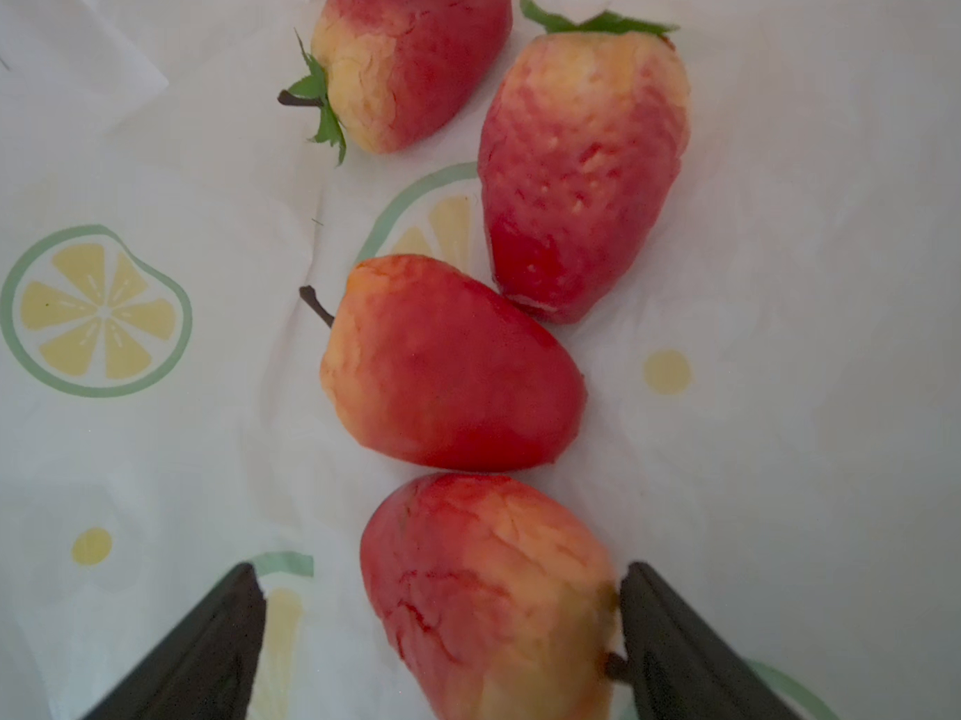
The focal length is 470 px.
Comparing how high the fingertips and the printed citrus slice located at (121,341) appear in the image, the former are lower.
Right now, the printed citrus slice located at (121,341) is 0.18 m from the gripper tips.
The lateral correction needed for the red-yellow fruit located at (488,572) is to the right.
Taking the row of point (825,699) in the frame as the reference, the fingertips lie above it.
